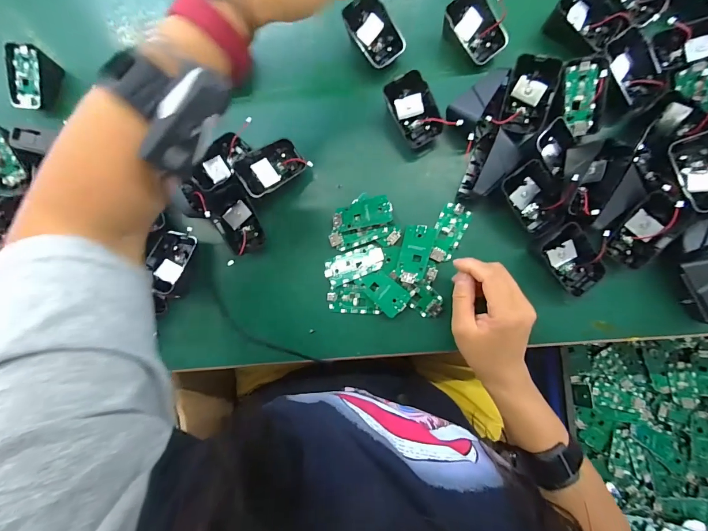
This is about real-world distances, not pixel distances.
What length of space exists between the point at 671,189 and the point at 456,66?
250 millimetres

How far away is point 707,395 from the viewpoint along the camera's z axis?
1.576ft

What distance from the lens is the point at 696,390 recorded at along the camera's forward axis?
0.485 meters

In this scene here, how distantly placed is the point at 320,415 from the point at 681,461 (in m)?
0.594

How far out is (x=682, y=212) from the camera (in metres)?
0.301

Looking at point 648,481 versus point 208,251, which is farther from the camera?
point 648,481

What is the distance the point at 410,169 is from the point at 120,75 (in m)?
0.260

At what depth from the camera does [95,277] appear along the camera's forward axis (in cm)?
19.3

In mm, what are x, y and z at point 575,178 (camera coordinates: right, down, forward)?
(199, -78, 297)

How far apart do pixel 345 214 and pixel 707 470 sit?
2.101ft

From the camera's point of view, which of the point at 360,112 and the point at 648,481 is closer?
the point at 360,112

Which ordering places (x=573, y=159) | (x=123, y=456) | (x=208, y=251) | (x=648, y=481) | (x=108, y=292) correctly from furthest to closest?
1. (x=648, y=481)
2. (x=208, y=251)
3. (x=573, y=159)
4. (x=108, y=292)
5. (x=123, y=456)

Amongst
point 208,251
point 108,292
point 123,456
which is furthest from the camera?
point 208,251

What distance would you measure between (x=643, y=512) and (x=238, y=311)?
63.3cm

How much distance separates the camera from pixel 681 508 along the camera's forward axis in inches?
18.53

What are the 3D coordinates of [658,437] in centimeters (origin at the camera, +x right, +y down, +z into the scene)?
(45.2, 25.5, 48.8)

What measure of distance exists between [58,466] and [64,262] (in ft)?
0.355

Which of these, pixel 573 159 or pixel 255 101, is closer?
pixel 573 159

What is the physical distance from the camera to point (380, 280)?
1.157 ft

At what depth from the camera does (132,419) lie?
0.171m

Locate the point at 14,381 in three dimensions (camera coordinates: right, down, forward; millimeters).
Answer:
(-157, 53, 152)

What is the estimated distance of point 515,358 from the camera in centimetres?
31.0

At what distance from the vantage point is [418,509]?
18.9cm
